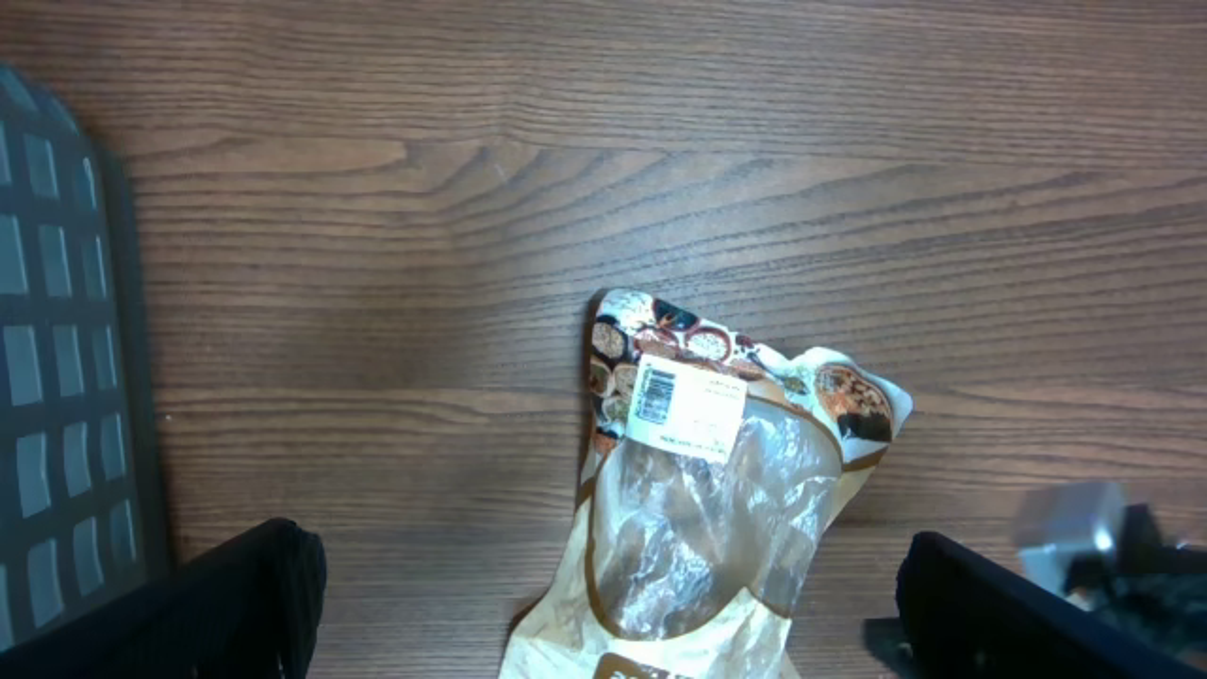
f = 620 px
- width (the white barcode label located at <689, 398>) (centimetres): 4.8
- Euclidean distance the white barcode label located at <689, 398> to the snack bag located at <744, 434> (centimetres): 2.9
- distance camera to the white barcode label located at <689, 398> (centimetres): 27.1
